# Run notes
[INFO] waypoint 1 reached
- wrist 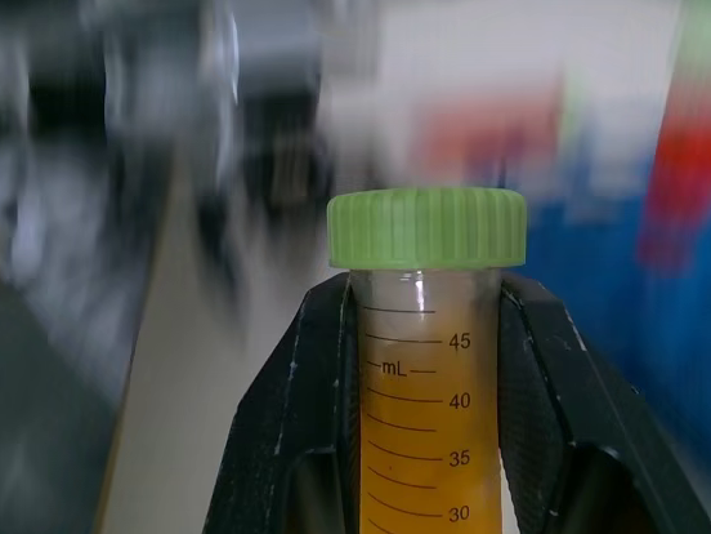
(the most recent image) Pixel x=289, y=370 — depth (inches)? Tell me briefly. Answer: Roughly 2.7 inches from the viewpoint.
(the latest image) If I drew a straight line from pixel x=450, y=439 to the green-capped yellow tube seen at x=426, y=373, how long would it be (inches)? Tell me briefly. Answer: roughly 0.5 inches
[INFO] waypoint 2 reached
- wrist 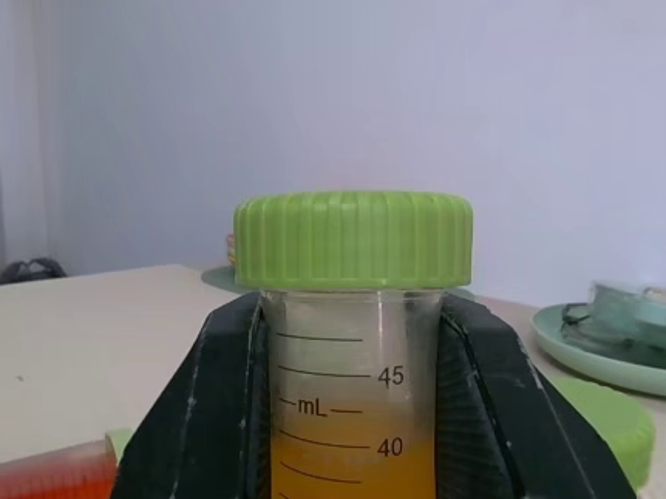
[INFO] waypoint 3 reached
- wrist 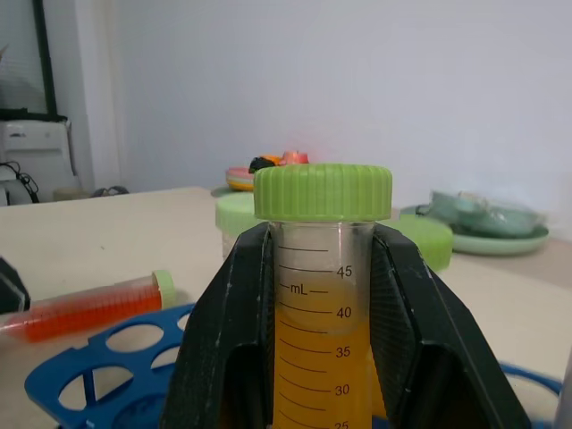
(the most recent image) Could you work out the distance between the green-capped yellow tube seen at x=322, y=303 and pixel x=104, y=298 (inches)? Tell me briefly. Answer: About 9.1 inches.
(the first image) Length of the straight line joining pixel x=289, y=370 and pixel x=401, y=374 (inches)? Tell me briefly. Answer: Best guess: 0.8 inches.
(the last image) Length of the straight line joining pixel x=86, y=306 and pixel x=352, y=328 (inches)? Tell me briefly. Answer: 9.3 inches
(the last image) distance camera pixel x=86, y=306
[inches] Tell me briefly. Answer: Around 10.0 inches.
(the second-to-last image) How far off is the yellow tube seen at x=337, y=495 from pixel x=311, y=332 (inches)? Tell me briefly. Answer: Approximately 0.9 inches.
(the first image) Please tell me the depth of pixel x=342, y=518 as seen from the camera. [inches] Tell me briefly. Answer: About 2.5 inches from the camera.
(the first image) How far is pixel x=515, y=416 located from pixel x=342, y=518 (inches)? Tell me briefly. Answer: ~1.2 inches
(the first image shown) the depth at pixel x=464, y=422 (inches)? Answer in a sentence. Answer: Pixel x=464, y=422 sits about 3.2 inches away.
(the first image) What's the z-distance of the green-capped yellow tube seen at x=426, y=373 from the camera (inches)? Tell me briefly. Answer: Estimated at 3.2 inches.
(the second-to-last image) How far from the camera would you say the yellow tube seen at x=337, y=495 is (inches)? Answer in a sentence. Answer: I'd estimate 3.3 inches.
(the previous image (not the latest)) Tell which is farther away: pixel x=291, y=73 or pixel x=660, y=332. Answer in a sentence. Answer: It's pixel x=291, y=73.
